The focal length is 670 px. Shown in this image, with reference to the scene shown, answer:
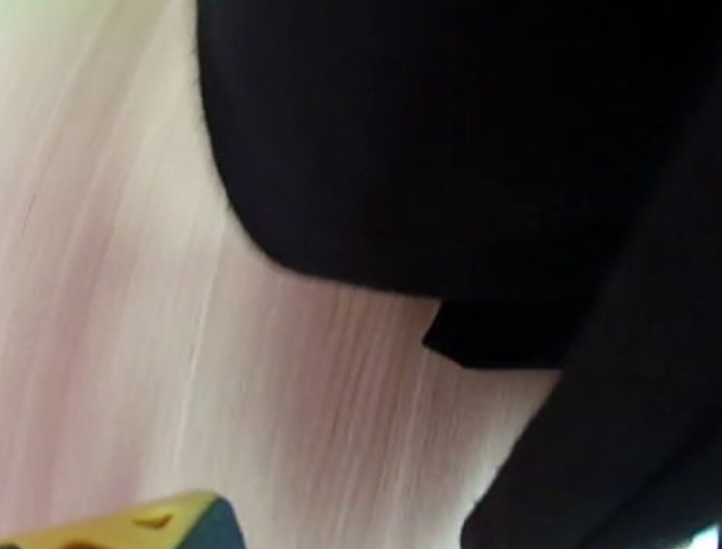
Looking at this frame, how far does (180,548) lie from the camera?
0.265 feet

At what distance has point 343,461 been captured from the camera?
215mm

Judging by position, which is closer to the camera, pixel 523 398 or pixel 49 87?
pixel 523 398

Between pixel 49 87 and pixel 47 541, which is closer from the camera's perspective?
pixel 47 541

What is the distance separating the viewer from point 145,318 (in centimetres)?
23.6

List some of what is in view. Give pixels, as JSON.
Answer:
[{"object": "black cloth", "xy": [589, 36]}]

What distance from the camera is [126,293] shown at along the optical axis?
24.0cm

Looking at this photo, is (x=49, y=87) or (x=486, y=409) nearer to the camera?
(x=486, y=409)

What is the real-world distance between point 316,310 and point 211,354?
0.04m

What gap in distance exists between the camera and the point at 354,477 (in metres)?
0.21

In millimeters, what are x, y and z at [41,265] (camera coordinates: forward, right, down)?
(247, -133, -1)

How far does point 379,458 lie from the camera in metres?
0.21

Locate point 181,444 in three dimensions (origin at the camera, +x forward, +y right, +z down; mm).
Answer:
(221, -65, 60)

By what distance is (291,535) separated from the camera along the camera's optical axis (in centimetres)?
20.9

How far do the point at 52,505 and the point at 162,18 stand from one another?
0.704 ft

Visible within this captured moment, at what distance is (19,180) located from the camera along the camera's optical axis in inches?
10.23

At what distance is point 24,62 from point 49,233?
0.325ft

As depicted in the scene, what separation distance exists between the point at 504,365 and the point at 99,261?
15.7cm
